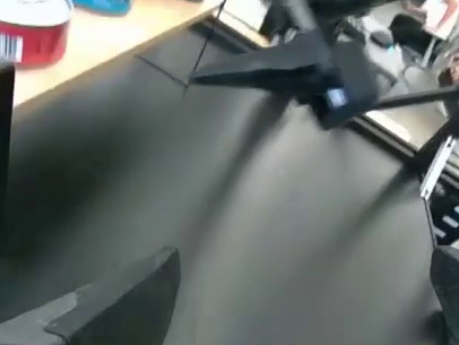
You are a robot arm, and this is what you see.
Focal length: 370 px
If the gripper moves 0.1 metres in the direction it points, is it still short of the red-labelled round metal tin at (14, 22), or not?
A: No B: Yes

B

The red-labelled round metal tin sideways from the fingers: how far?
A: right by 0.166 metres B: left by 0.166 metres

B

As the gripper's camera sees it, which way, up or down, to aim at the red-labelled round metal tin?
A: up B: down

A

